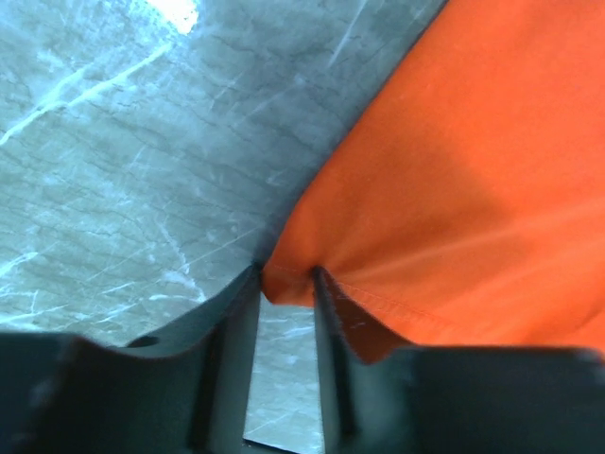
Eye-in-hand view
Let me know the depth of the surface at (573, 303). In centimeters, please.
17.0 cm
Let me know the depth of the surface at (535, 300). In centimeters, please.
16.8 cm
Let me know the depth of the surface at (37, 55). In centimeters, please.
9.6 cm
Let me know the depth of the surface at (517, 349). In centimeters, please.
3.3 cm
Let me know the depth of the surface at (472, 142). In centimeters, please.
11.5 cm
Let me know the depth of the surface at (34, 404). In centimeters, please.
3.1 cm
